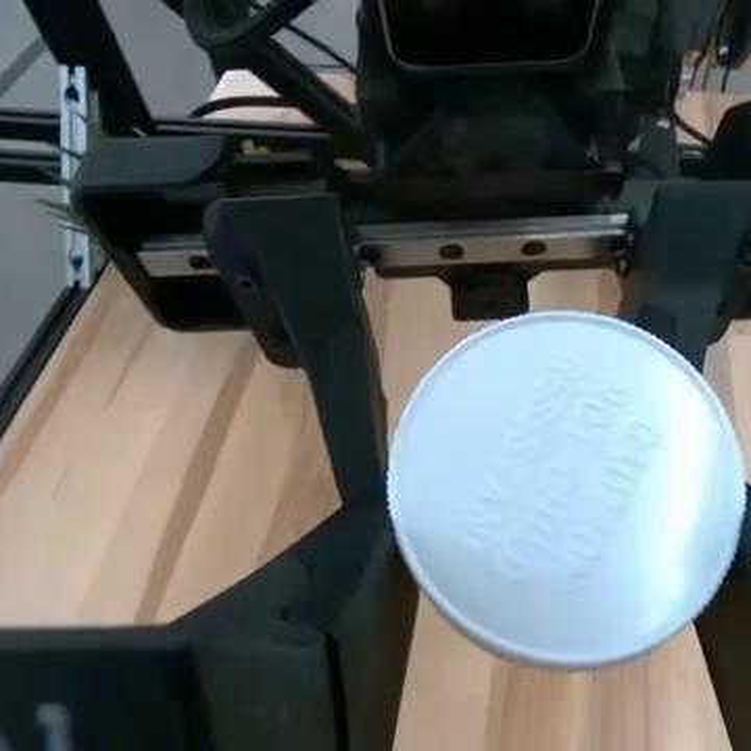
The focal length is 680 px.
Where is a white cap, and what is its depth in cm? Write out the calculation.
Position in the image: (566, 472)
Edge pixels: (389, 490), (743, 490)
Apparent size = 743 - 389 = 354 px
Actual size: about 4.3 cm
Depth = focal length * actual size / apparent size = 680 * 4.3 / 354 = 8.3 cm
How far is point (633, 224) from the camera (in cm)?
15.6
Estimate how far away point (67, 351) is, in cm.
45.6
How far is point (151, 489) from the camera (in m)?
0.396
